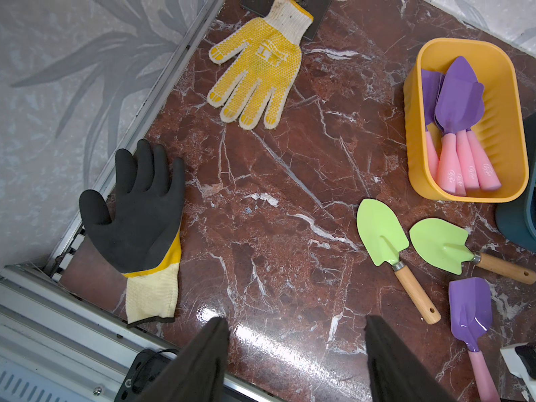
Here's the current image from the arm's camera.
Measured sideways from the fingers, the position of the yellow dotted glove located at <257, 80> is 6 cm to the left.
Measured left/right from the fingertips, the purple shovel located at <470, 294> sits 26 cm to the right.
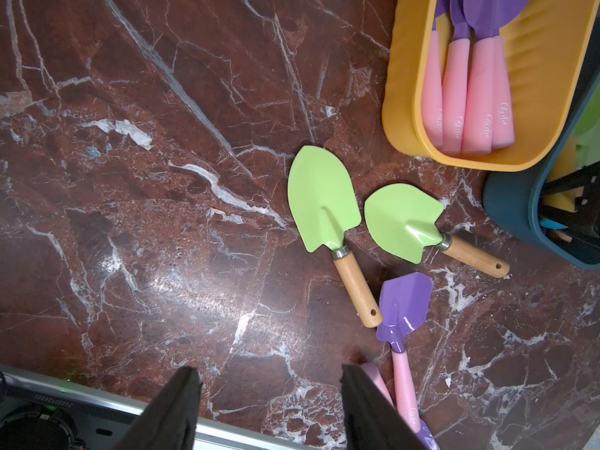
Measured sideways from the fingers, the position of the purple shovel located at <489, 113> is 21 cm to the right.
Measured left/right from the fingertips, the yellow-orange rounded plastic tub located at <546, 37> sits 27 cm to the right.
